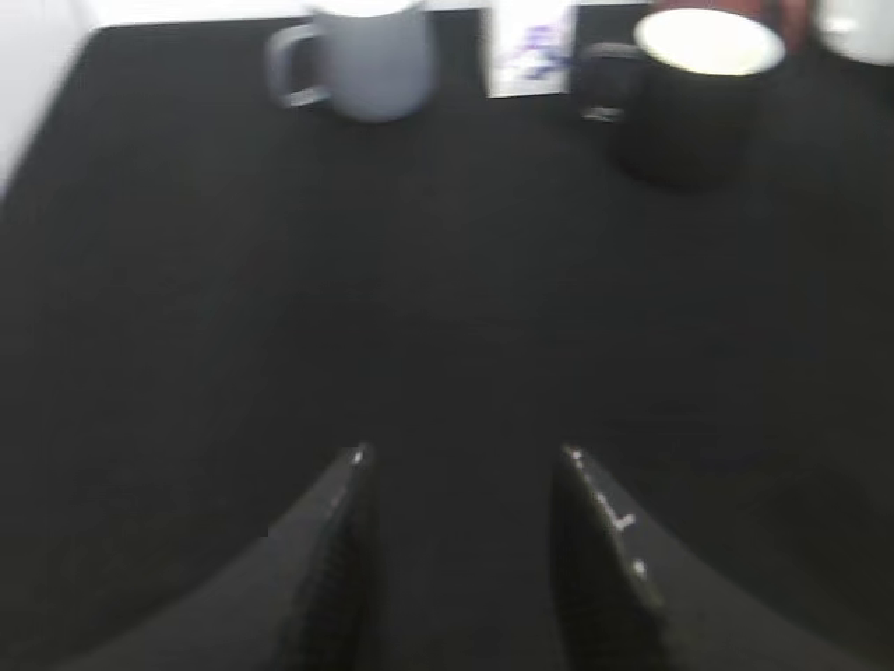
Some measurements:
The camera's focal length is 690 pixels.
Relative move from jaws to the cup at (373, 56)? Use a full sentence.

The end effector reaches the cup at (373, 56) with its fingertips after moving 55 mm to the left, 70 mm up and 397 mm forward.

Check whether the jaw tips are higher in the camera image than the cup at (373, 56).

No.

